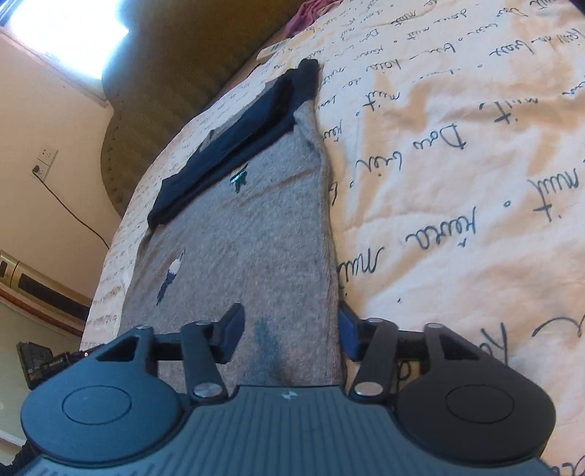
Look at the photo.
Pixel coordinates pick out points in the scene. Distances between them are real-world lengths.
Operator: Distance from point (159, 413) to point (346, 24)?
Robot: 531 mm
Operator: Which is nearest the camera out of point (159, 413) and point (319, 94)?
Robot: point (159, 413)
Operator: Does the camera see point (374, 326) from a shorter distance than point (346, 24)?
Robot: yes
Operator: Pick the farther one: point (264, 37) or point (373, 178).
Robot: point (264, 37)
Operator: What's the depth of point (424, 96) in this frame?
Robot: 160 mm
